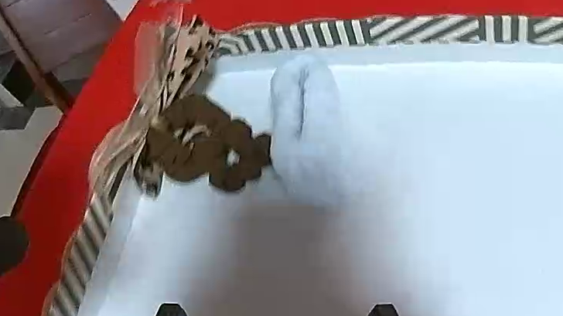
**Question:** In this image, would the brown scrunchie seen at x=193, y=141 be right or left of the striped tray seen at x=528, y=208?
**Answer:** left

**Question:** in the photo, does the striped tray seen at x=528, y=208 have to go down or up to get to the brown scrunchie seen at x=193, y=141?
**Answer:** up

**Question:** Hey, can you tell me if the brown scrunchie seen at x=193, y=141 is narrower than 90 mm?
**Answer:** yes

